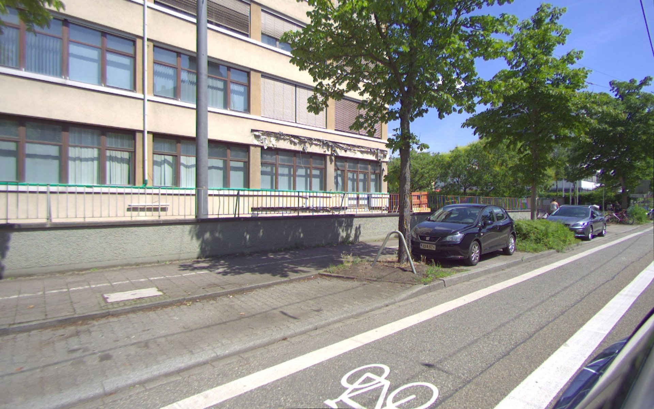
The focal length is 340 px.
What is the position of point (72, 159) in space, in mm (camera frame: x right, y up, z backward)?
(-10669, 1696, -14426)

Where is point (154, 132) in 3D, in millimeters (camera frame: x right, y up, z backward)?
(-8058, 3150, -16229)

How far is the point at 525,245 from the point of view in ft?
35.4

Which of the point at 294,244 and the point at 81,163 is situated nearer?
the point at 294,244

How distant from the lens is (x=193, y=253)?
8.26 metres

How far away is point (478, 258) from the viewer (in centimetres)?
814

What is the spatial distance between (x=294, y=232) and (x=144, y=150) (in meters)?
9.62

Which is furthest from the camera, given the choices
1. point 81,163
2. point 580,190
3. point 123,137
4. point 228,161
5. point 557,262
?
point 580,190

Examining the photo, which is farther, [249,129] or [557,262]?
[249,129]

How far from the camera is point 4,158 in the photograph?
42.9 ft

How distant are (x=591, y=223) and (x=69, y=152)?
873 inches

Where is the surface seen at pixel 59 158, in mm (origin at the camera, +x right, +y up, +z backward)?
(-10989, 1699, -14126)

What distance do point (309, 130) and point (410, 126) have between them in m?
15.1

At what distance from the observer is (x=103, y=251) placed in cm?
705

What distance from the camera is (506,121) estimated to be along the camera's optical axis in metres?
13.1

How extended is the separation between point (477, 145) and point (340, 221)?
29244 millimetres

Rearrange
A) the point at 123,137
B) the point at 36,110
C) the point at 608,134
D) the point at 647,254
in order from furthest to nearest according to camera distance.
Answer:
the point at 608,134 → the point at 123,137 → the point at 36,110 → the point at 647,254

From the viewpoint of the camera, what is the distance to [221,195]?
18157 mm

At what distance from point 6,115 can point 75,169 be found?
287cm

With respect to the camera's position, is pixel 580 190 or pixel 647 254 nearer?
pixel 647 254

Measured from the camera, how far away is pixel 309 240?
34.6ft

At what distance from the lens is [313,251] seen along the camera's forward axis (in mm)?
9610

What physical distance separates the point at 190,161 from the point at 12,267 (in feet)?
39.3
